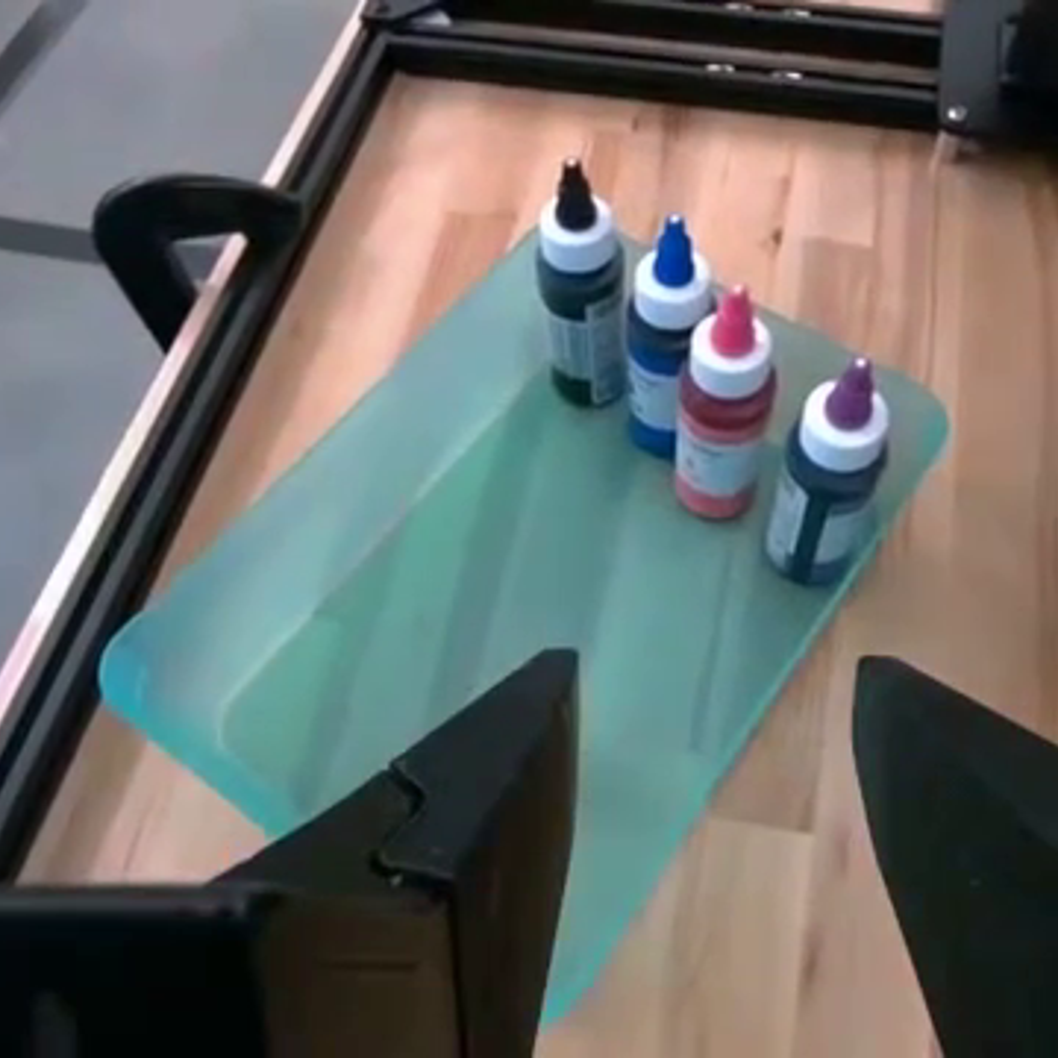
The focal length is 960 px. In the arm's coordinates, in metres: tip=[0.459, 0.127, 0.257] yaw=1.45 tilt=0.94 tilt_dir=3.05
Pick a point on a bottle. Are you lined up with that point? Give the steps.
Bottle: pixel (821, 527)
Where the gripper would land, going straight down: (711, 1010)
Gap right in the image ≈ 0.044 m
Gap up in the image ≈ 0.149 m
Image right, in the arm's axes = (cos(yaw), sin(yaw)) = (cos(1.45), sin(1.45)) = (0.121, 0.993)
Image up, in the arm's axes = (-sin(yaw), cos(yaw)) = (-0.993, 0.121)
Move = gap right * image right + gap up * image up = 0.044 * (0.121, 0.993) + 0.149 * (-0.993, 0.121) = (-0.143, 0.062) m
Goal = tip + move = (0.459, 0.127) + (-0.143, 0.062) = (0.316, 0.189) m
Distance to move = sqrt((-0.143)^2 + 0.062^2) = 0.156 m
Lined up (within 0.02 m)? 0.156 >= 0.02, so no
